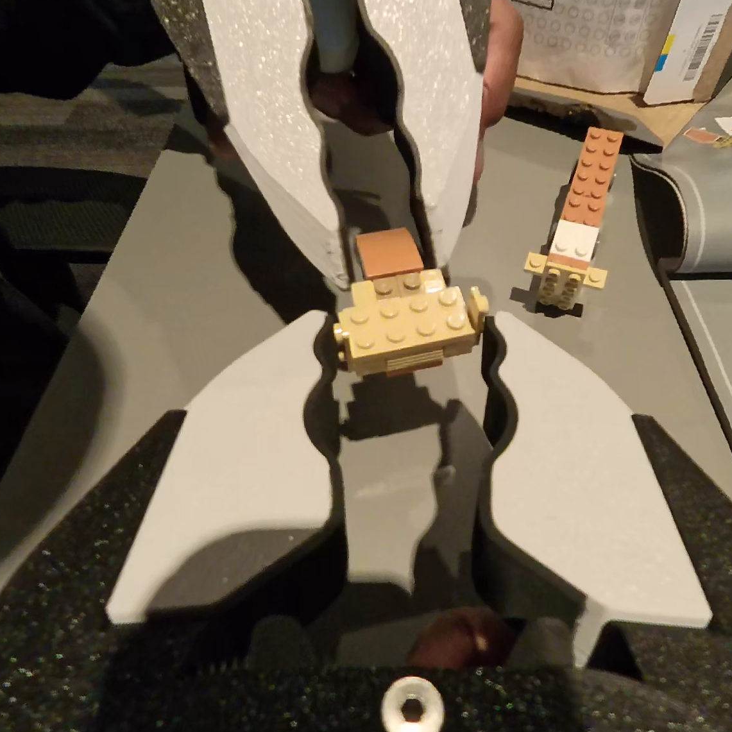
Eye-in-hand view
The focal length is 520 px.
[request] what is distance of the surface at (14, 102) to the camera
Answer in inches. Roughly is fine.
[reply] ~74 inches
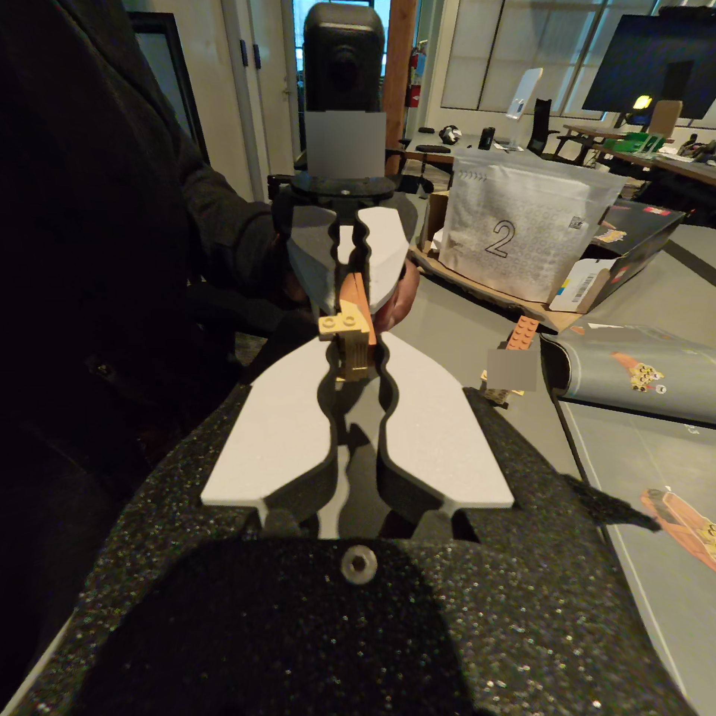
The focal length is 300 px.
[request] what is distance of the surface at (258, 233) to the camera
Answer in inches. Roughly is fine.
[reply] ~12 inches
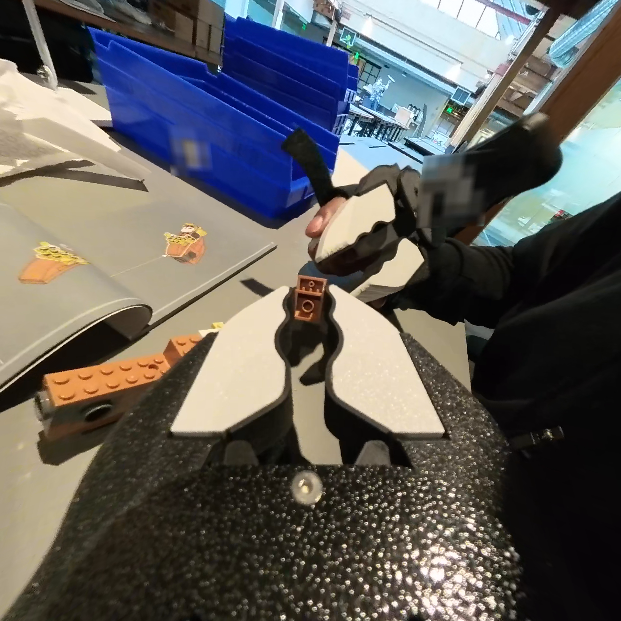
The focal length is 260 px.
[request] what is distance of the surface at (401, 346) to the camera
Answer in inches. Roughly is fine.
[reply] ~3 inches
